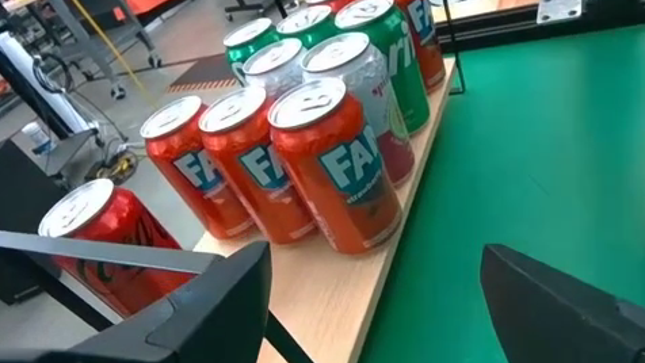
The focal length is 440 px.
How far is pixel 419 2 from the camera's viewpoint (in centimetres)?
40.7

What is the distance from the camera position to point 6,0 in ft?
11.04

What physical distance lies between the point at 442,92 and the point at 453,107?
2.35 inches

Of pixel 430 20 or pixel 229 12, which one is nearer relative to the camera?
pixel 430 20

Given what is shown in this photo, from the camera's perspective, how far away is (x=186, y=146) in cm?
33.8

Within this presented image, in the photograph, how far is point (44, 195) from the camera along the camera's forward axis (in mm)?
2320

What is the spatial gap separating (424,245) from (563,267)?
0.11 meters

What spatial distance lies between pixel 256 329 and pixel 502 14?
0.62m

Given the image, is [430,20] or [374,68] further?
[430,20]

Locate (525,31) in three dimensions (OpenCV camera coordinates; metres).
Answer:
(0.259, -0.191, 0.550)

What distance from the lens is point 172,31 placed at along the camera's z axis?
4838mm

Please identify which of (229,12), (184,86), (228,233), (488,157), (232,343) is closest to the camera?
(232,343)

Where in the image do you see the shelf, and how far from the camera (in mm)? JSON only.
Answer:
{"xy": [347, 302], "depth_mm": 305}

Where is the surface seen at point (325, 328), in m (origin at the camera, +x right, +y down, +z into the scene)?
(0.003, 0.100, 0.297)

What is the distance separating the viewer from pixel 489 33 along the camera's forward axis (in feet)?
1.90

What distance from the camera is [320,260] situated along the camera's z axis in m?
0.34

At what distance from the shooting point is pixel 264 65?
0.36m

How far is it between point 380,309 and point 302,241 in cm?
8.3
